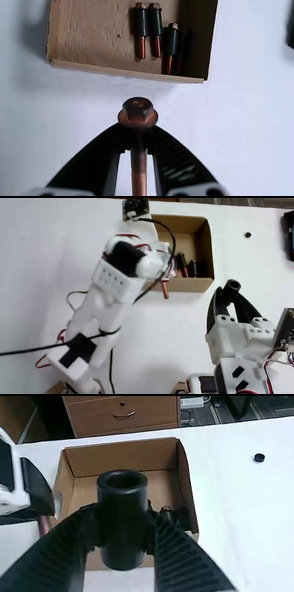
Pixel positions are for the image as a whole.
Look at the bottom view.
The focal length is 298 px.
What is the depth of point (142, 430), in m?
1.574
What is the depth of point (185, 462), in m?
0.448
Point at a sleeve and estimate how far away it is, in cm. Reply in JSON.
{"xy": [121, 505], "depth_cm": 12.4}
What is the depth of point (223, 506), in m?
0.451
